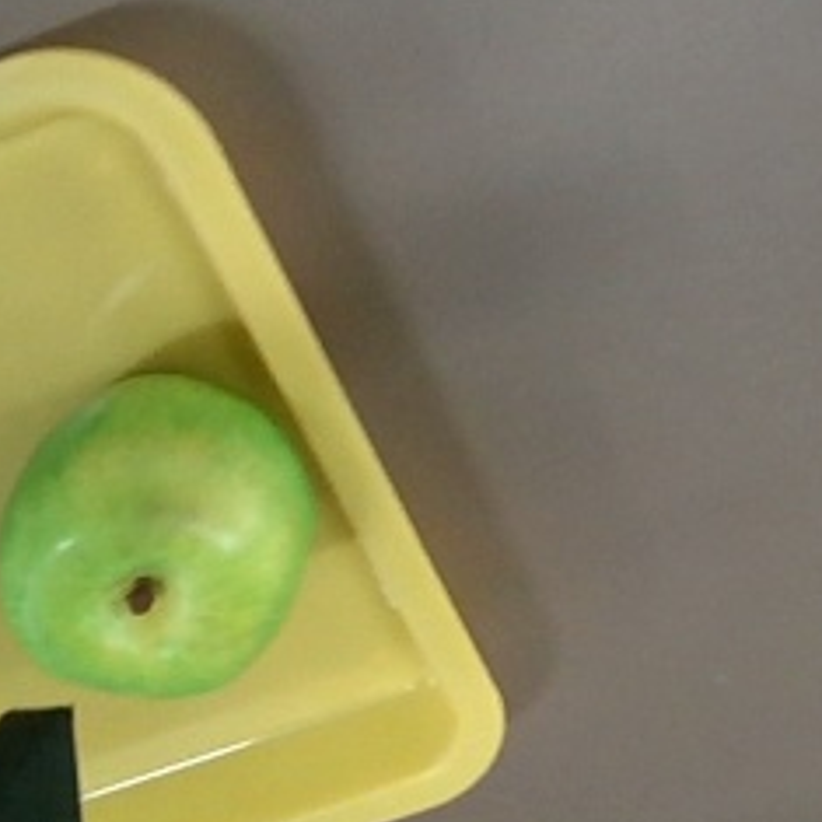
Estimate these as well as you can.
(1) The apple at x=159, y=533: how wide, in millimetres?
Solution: about 74 millimetres
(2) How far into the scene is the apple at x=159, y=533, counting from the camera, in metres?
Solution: about 0.33 metres
